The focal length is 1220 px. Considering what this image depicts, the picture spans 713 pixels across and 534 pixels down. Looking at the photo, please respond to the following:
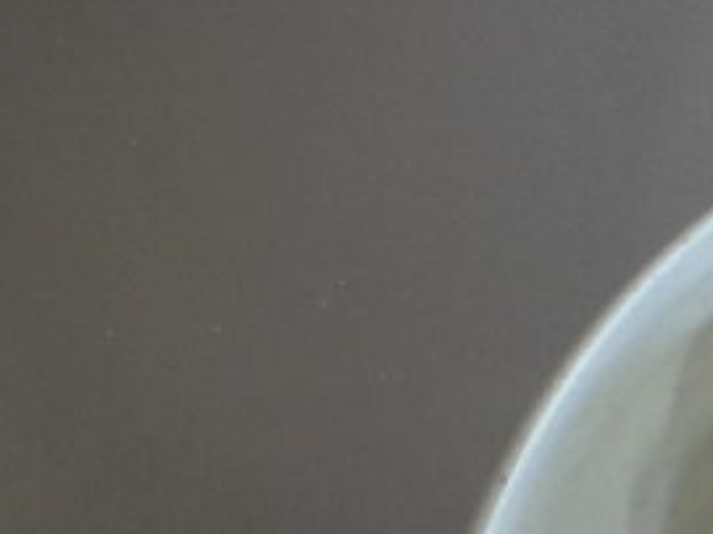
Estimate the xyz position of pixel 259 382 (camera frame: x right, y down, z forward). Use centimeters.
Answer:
(-2.4, 2.8, 29.7)

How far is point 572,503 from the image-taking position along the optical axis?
17.5 cm

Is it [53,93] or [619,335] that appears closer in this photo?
[619,335]

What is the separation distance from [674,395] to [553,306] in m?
0.14

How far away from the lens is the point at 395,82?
305 millimetres

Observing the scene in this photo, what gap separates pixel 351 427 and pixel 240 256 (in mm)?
50

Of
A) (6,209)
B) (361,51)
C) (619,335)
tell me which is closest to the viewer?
(619,335)

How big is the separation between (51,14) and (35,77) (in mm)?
16

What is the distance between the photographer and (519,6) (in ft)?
1.03

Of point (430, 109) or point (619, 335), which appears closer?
point (619, 335)

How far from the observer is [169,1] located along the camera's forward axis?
292 mm

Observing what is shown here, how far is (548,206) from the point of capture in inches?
12.41

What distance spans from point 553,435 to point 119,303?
14.4 centimetres

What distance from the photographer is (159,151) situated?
29.1 centimetres

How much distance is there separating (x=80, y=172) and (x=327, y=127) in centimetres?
6.1

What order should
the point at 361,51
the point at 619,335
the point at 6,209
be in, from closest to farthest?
the point at 619,335
the point at 6,209
the point at 361,51

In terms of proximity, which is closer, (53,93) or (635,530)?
(635,530)

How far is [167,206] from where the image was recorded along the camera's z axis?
0.958 feet

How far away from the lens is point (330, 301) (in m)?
0.30

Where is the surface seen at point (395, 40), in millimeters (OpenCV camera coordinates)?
(10, -57, 305)

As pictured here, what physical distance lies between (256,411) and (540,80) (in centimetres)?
11.1

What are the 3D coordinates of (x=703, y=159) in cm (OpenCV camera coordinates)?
(9.2, -2.9, 32.5)

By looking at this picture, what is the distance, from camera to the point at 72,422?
11.30 inches
